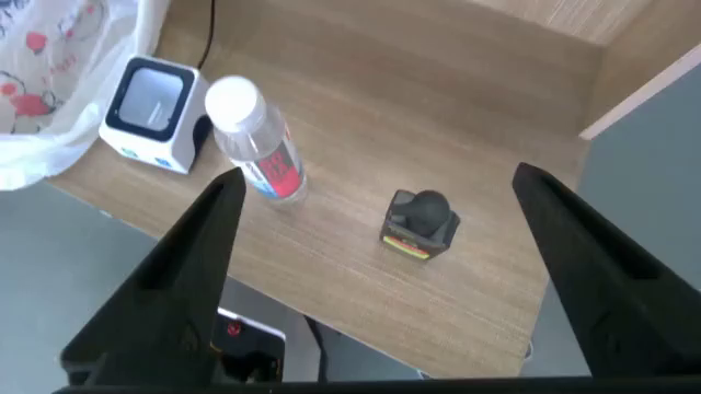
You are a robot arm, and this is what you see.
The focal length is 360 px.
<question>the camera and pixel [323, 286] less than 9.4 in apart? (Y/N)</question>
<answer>N</answer>
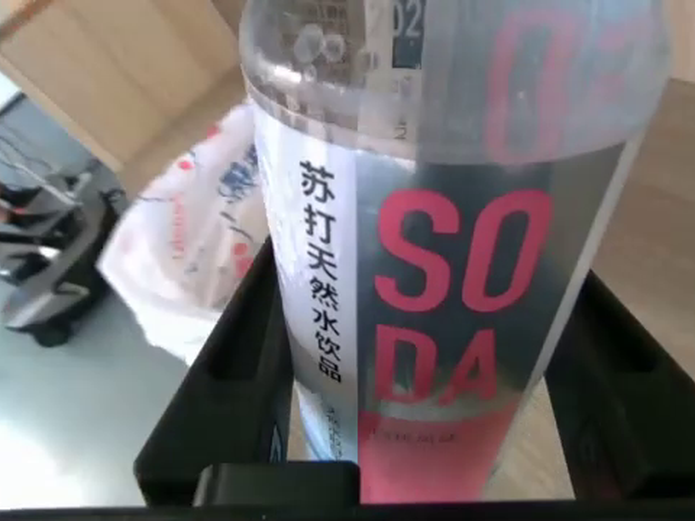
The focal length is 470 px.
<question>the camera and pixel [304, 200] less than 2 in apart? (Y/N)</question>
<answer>N</answer>
